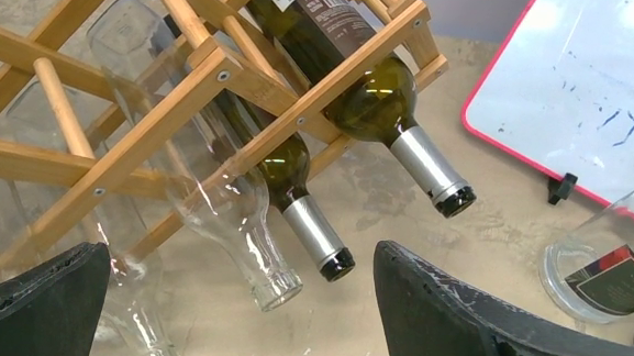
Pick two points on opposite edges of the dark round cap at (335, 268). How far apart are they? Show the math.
Real size ≈ 2.8 cm
Edges: (325, 278), (351, 254)
Size in pixels = √((351 − 325)² + (278 − 254)²) = 35 px
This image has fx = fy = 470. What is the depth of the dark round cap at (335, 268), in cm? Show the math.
Distance = focal length × real size / size in pixels = 470 × 2.8 / 35 = 37.6 cm
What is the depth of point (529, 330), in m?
0.079
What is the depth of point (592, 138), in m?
0.539
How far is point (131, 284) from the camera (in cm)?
33.8
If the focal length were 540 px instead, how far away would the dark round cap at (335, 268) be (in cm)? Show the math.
Distance = focal length × real size / size in pixels = 540 × 2.8 / 35 = 43.2 cm
